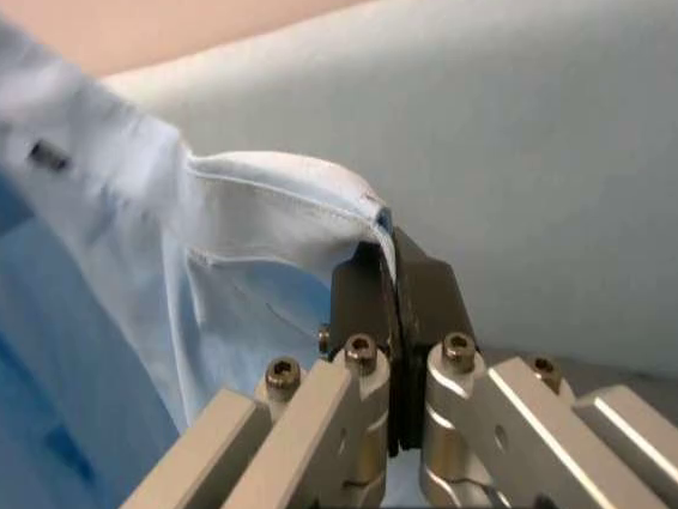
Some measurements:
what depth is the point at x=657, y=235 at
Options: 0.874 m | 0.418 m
0.418 m
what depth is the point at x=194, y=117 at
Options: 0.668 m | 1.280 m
0.668 m
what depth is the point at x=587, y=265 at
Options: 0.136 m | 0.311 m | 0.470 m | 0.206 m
0.470 m
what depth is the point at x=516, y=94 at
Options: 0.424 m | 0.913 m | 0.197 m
0.424 m
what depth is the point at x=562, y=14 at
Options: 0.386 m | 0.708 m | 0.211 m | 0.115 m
0.386 m
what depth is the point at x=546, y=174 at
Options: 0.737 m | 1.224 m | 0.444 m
0.444 m
